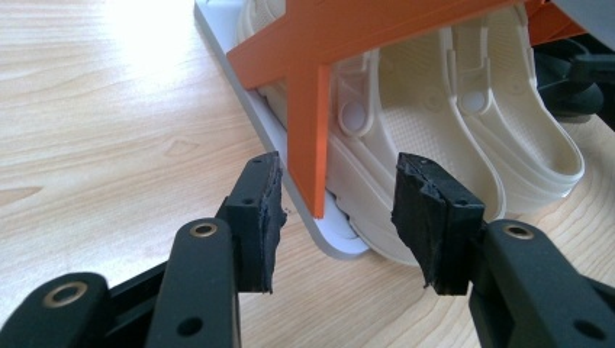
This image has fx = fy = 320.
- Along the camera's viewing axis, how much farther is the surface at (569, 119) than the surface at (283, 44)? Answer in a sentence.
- The depth of the surface at (569, 119) minus the depth of the surface at (283, 44) comes out to 25 cm.
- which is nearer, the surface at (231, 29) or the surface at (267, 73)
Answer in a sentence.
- From the camera's viewpoint, the closer of the surface at (231, 29) and the surface at (267, 73) is the surface at (267, 73).
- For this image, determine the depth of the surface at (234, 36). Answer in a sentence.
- The surface at (234, 36) is at a depth of 26 cm.
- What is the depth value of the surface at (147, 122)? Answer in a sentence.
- The range from the camera to the surface at (147, 122) is 20 cm.
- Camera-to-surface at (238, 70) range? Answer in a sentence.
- The distance from the camera to the surface at (238, 70) is 23 cm.
